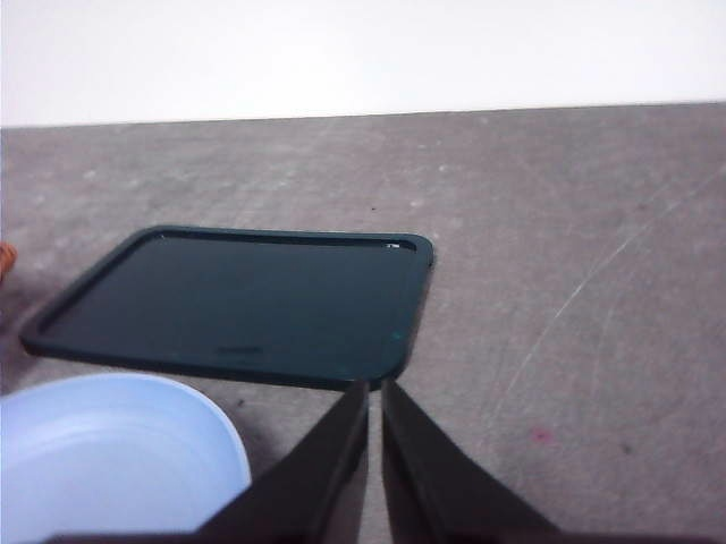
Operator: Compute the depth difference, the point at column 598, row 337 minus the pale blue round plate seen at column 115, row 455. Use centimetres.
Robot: By about 3.9 centimetres.
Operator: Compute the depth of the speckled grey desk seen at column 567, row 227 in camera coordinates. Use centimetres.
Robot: 40.8 centimetres or so.
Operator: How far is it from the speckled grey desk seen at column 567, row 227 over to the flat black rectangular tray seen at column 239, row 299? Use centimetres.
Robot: ~25.8 centimetres
